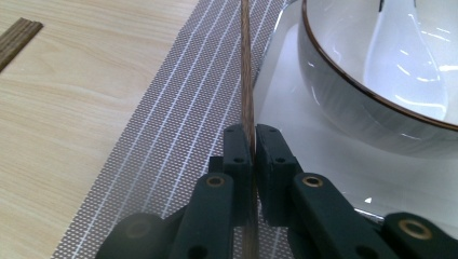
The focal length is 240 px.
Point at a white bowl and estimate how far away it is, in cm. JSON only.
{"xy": [407, 131], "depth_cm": 8.3}
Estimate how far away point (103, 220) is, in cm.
13.5
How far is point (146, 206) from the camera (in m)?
0.14
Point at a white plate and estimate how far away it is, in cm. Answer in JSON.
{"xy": [388, 182], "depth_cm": 13.1}
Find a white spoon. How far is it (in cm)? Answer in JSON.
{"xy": [401, 71], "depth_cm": 12.7}
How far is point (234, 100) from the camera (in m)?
0.16
